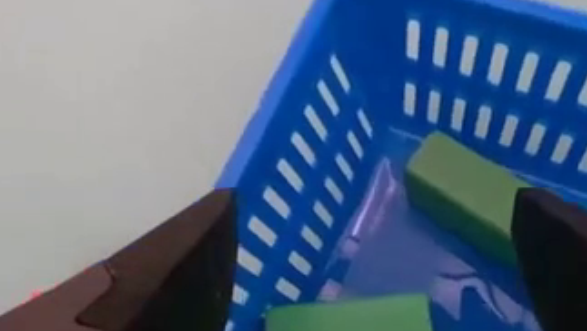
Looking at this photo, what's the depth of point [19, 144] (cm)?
About 19.8 cm

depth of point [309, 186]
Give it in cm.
About 14.0 cm

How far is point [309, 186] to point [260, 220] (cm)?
About 1.9 cm

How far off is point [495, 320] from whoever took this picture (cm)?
About 14.6 cm

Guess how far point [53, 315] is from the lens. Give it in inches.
About 2.5 in

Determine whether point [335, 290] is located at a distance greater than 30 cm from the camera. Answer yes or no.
No

